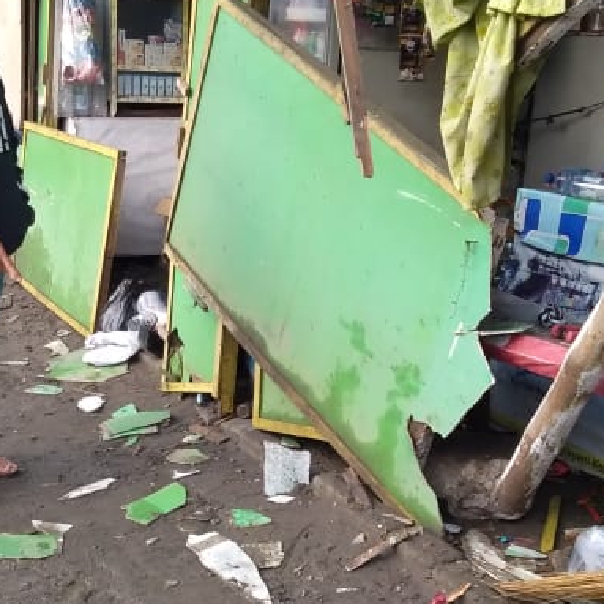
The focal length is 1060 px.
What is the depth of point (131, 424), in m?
5.297
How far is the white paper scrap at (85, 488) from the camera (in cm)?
459.4
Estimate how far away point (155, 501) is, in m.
4.430
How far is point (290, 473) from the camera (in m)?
4.648
